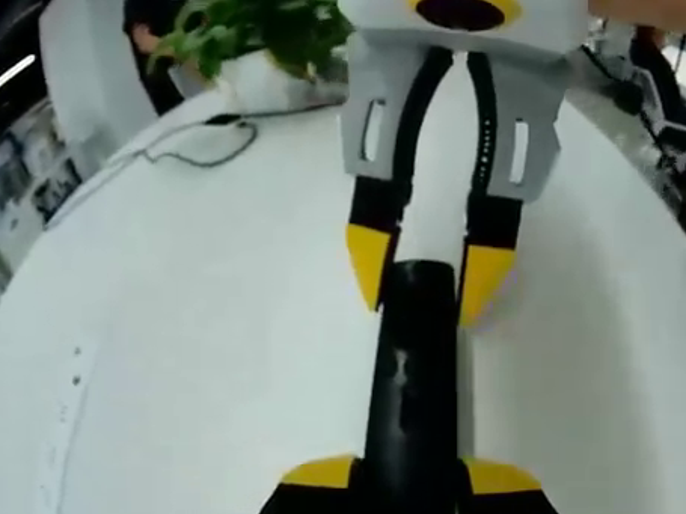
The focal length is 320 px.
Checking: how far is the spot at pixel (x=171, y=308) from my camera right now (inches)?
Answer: The depth is 9.2 inches.
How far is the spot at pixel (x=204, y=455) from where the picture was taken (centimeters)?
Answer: Depth: 14.7 centimeters.
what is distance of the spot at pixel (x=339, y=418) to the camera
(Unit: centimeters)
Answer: Somewhere near 15.3 centimeters.
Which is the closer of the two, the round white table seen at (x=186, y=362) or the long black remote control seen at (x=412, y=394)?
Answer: That's the long black remote control.
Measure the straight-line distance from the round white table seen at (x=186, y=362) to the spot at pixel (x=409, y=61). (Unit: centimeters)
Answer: Roughly 21.6 centimeters in a straight line.
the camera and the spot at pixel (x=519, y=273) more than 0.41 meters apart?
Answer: No
